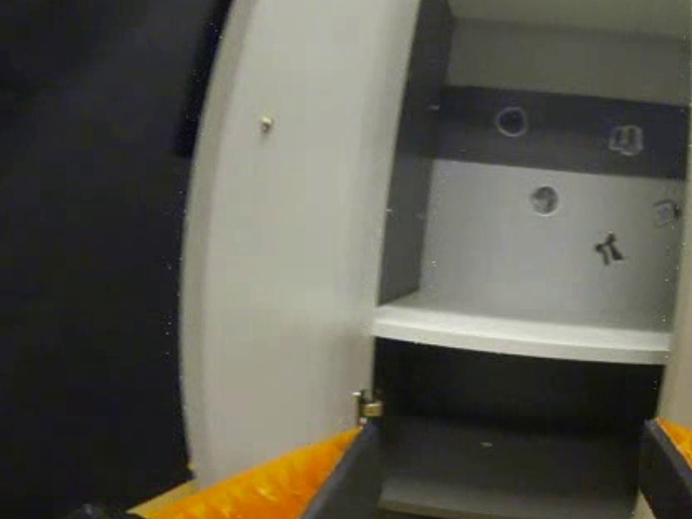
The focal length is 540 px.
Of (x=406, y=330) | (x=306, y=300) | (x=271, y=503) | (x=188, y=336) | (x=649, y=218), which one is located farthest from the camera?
(x=649, y=218)

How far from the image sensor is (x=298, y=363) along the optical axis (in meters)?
0.302

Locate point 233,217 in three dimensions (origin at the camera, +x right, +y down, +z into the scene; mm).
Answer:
(-46, -18, 216)

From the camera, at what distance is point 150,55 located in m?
0.903

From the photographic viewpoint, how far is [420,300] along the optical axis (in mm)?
618

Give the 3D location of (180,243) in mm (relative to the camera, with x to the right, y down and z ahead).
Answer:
(-353, -28, 1097)

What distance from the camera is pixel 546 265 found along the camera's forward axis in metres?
0.660

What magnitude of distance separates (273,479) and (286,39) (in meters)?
0.200

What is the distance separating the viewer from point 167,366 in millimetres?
1083

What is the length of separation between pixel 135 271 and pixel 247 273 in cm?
83.9

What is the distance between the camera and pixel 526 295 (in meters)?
0.674

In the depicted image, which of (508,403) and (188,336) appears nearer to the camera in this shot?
(188,336)

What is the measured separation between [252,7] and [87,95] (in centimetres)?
76.0

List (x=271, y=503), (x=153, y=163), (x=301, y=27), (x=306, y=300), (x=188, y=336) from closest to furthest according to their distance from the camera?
1. (x=271, y=503)
2. (x=188, y=336)
3. (x=301, y=27)
4. (x=306, y=300)
5. (x=153, y=163)

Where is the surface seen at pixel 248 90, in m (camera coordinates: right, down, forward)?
(-0.043, -0.074, 0.206)

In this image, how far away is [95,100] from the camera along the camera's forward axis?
820 millimetres

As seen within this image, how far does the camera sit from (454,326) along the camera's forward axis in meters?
0.463

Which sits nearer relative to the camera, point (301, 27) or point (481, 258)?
point (301, 27)

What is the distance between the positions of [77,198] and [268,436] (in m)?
0.743

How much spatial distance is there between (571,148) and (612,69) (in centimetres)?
13.7

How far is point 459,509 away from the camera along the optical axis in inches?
17.68

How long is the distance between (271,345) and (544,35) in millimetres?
595

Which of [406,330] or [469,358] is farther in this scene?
[469,358]
